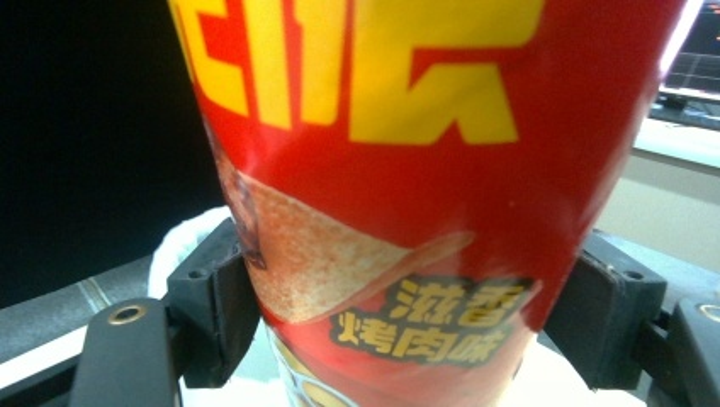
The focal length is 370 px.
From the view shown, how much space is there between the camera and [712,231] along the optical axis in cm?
121.0

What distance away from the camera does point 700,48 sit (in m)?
1.39

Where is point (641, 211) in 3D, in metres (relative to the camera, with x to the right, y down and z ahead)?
(1.016, 0.029, 1.321)

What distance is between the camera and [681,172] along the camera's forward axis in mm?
1208

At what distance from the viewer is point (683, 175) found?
1.21m

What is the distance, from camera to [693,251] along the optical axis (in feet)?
4.14

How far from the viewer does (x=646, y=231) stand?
1333 millimetres

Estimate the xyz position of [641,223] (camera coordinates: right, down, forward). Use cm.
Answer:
(102.6, 7.3, 133.4)

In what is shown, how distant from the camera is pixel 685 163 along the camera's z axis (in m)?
1.20

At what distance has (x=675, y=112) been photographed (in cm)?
145.7

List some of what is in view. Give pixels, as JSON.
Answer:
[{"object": "chip can", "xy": [399, 195]}]
